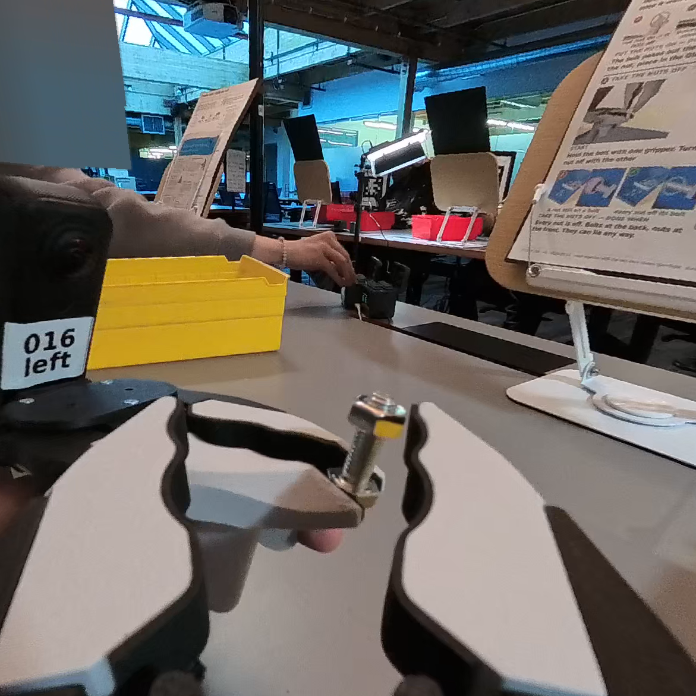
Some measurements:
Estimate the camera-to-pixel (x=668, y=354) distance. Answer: About 2711 mm.
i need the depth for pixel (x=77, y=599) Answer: Around 62 mm.
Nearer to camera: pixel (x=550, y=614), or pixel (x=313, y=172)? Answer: That's pixel (x=550, y=614).
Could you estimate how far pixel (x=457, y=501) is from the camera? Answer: It's about 91 mm away.
